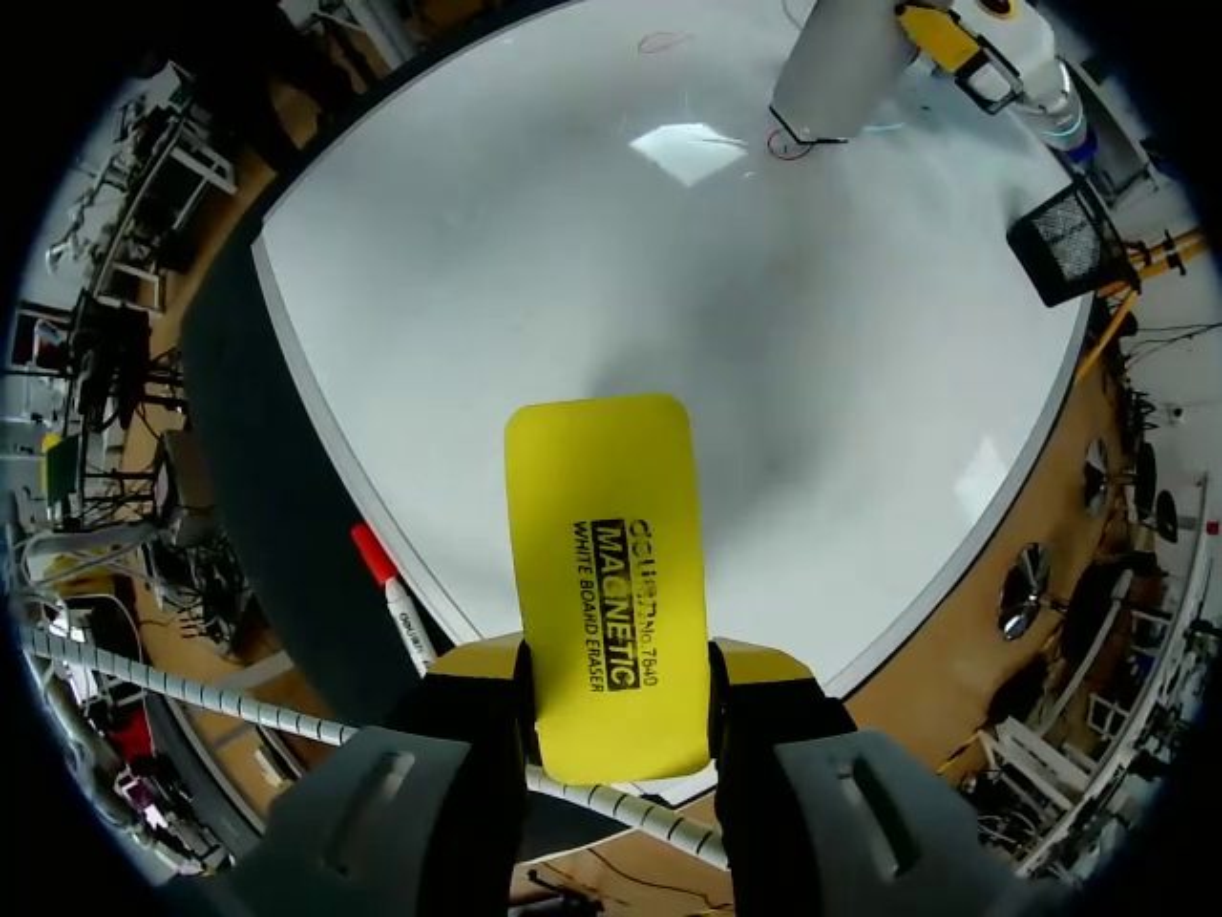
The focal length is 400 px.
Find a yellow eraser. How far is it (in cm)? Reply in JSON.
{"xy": [600, 472], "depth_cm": 9.9}
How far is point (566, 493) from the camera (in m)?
0.098
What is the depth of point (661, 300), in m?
0.188
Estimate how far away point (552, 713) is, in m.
0.090
